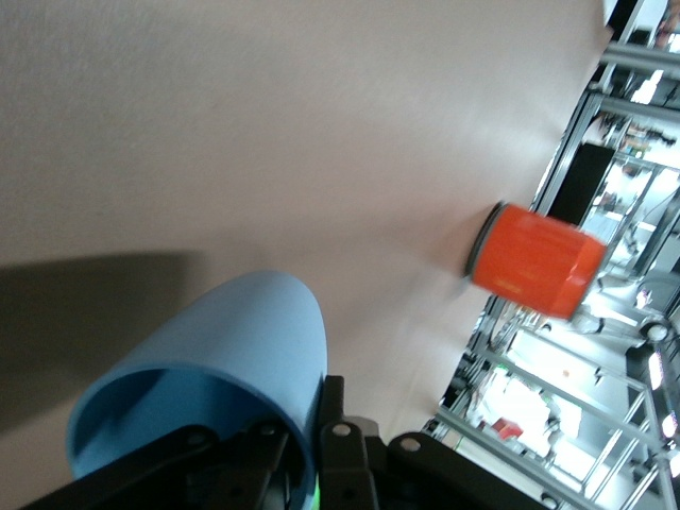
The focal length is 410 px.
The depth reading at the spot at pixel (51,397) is 18 cm.
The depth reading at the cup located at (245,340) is 13 cm.
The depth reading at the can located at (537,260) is 72 cm.
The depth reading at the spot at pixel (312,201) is 28 cm.
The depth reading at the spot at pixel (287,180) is 25 cm.
